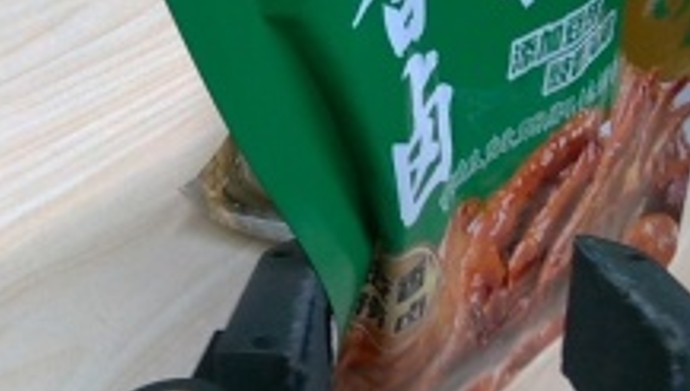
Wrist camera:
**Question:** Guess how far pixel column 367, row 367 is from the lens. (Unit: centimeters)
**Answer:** roughly 12.3 cm

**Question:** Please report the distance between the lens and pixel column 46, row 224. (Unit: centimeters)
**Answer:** roughly 23.6 cm

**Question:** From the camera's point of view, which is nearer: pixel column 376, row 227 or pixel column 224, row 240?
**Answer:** pixel column 376, row 227

